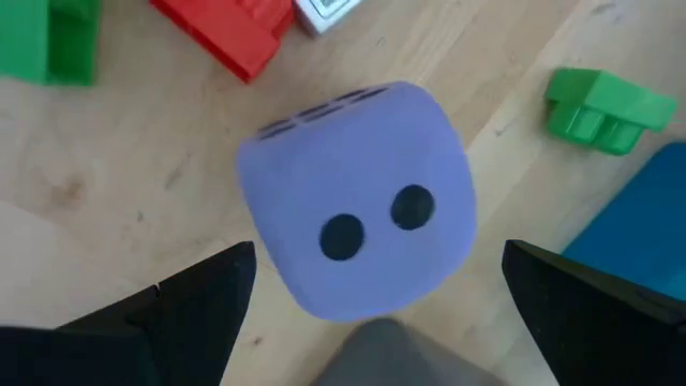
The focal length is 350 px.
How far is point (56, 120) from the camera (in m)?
0.16
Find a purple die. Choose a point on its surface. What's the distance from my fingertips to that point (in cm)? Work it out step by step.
Where the fingertips would meet: pixel (379, 253), depth ≈ 10.9 cm
Purple die: pixel (356, 178), depth ≈ 11.6 cm
Ahead = object depth - fingertip depth = 11.6 - 10.9 = 0.7 cm
Right of the fingertips ≈ -0.7 cm
Down from the fingertips ≈ -2.4 cm
Total distance = √(ahead² + right² + down²) = √(0.7² + (-0.7)² + (-2.4)²) = 2.6 cm
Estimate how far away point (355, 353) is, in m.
0.23
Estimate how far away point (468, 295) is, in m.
0.24
